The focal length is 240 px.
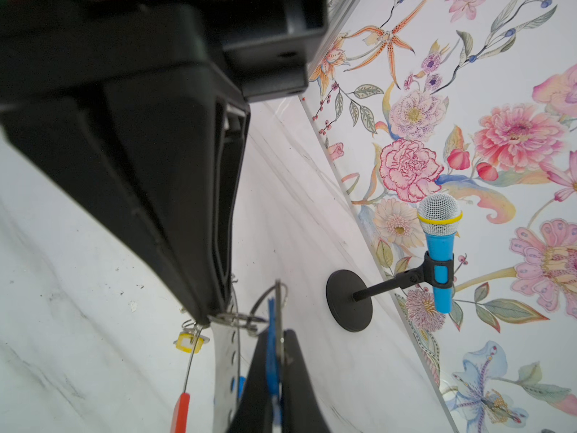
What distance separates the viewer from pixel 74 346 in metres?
0.269

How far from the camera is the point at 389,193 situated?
2.105 ft

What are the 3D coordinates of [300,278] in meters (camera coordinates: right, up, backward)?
(0.022, -0.112, -0.483)

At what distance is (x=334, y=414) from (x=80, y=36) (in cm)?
50.2

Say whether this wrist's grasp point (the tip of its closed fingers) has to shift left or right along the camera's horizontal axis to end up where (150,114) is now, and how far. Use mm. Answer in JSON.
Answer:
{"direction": "left", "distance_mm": 22}

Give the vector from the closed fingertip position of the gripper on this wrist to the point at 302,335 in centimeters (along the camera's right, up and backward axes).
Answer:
(2.8, -14.7, -33.5)

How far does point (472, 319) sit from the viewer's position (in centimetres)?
53.8

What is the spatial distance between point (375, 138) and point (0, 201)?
28.45 inches

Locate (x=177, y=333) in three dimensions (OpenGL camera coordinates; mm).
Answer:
(-153, -150, -330)

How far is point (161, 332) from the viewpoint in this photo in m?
0.321

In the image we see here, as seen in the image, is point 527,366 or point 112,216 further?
point 527,366

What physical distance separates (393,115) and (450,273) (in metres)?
0.399

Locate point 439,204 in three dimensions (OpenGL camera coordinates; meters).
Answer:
(0.201, 0.016, -0.336)

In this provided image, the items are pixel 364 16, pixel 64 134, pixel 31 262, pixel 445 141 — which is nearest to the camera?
pixel 64 134

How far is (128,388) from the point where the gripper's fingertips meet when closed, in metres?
0.295

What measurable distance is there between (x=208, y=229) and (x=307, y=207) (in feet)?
1.704

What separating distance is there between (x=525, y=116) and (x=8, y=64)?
632mm

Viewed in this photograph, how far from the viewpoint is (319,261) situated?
1.733 feet

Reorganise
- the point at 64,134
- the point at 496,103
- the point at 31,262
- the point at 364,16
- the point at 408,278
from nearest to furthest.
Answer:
the point at 64,134
the point at 31,262
the point at 408,278
the point at 496,103
the point at 364,16

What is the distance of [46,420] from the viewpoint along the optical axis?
0.238 m

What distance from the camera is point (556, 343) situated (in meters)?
0.451

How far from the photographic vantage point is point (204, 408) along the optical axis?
0.314m

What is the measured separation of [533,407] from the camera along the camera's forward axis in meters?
0.482

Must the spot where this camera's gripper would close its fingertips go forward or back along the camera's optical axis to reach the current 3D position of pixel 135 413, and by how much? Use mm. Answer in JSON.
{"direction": "forward", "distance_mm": 179}

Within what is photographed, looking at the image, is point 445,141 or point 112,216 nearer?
point 112,216

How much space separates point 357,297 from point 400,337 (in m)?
0.161

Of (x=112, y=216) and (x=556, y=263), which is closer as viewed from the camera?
(x=112, y=216)
